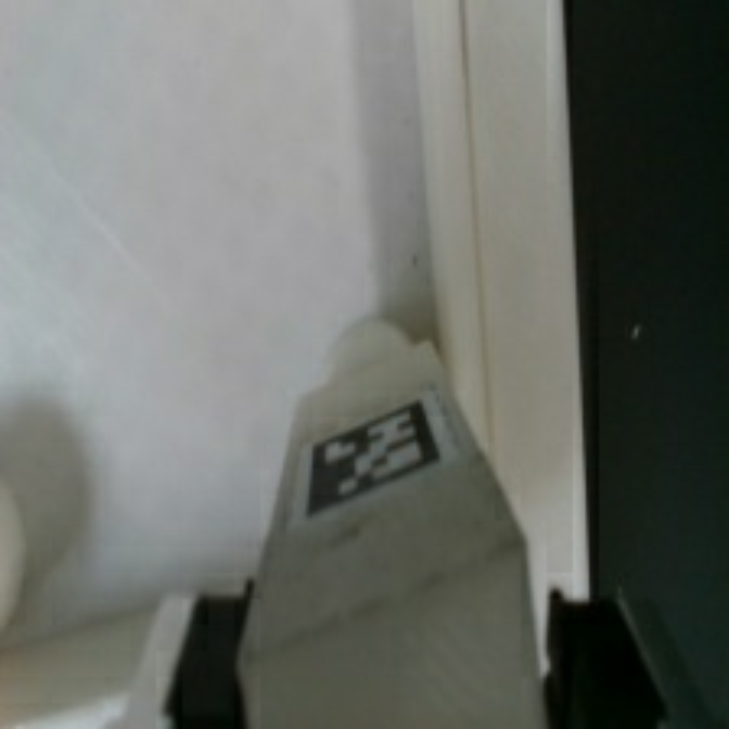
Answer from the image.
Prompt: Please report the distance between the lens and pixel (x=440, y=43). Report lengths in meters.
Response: about 0.109 m

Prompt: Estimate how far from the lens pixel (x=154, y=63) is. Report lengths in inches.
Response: about 5.1 in

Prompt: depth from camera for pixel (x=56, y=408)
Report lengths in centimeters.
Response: about 13.9 cm

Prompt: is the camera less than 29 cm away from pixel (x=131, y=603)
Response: yes

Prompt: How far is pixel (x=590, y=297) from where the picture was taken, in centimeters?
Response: about 14.5 cm

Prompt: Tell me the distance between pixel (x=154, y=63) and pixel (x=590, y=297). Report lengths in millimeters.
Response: about 121 mm

